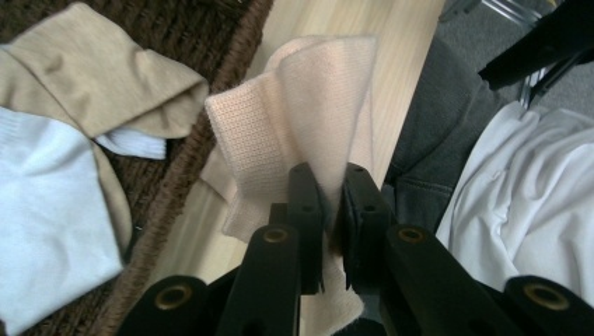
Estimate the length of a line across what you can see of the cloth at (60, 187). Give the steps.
Actual size: about 12.2 cm
Edges: (60, 122), (60, 305)
Apparent size = 305 - 122 = 183 px
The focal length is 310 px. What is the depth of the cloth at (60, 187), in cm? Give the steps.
Depth = focal length * actual size / apparent size = 310 * 12.2 / 183 = 20.7 cm
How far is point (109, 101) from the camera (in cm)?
20.8
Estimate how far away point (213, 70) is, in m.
0.246
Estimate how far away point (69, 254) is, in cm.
19.9
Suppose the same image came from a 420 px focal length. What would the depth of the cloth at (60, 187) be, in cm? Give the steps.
Depth = focal length * actual size / apparent size = 420 * 12.2 / 183 = 28.0 cm
